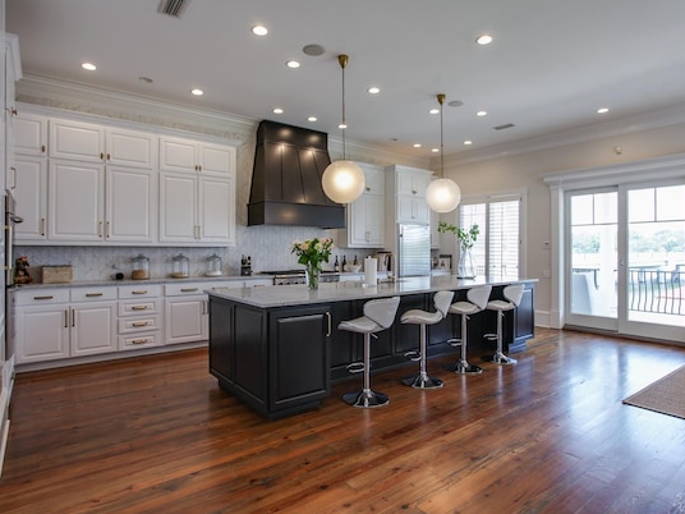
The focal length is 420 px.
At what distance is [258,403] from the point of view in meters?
3.14

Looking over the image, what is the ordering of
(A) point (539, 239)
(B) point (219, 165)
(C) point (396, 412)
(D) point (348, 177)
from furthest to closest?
(A) point (539, 239), (B) point (219, 165), (D) point (348, 177), (C) point (396, 412)

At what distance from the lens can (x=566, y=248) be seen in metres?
6.79

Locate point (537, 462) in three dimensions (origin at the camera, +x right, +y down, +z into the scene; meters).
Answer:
(1.17, 1.23, 2.50)

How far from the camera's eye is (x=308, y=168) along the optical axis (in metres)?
6.40

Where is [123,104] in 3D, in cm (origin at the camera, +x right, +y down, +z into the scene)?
(-272, -190, 516)

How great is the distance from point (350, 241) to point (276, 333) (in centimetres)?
425

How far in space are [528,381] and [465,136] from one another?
172 inches

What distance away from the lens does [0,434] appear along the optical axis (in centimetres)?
251

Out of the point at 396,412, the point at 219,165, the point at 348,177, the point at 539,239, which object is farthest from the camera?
the point at 539,239

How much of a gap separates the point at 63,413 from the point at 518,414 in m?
3.54

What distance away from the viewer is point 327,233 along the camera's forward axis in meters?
7.32

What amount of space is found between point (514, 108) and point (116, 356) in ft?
19.5

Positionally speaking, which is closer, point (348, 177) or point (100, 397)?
point (100, 397)

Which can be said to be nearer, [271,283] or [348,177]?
[348,177]

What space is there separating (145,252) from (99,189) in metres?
0.98

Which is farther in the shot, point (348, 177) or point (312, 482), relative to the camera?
point (348, 177)

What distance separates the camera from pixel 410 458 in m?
2.53

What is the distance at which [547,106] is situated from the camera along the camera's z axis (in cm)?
561

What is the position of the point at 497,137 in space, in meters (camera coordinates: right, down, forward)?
(2.61, -2.01, 7.09)

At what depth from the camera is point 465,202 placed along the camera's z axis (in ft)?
26.5

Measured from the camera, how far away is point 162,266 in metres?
5.54

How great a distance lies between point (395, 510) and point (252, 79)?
4361 millimetres
